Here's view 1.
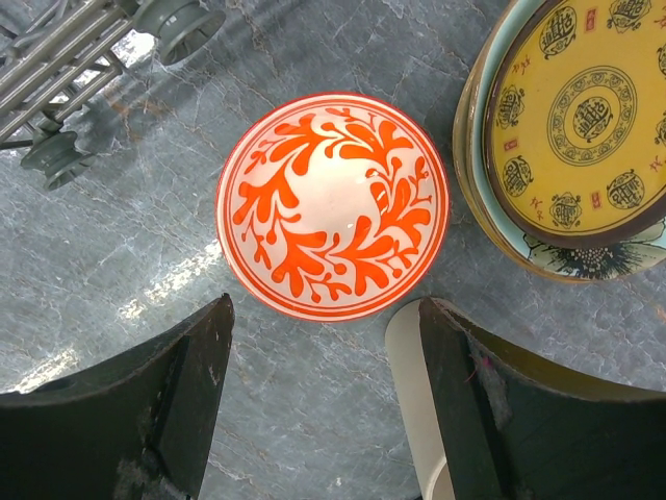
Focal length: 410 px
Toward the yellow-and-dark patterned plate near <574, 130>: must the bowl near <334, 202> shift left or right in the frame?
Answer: right
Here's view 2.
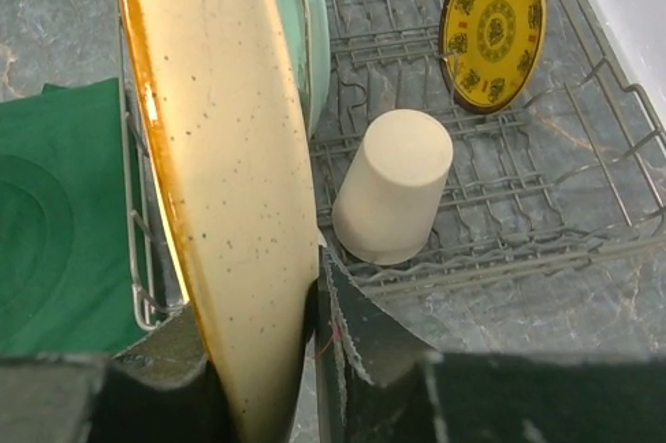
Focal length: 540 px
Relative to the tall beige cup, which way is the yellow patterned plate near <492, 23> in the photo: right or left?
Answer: right
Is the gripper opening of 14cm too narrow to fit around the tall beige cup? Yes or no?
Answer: No
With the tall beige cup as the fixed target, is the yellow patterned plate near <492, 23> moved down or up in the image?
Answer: down
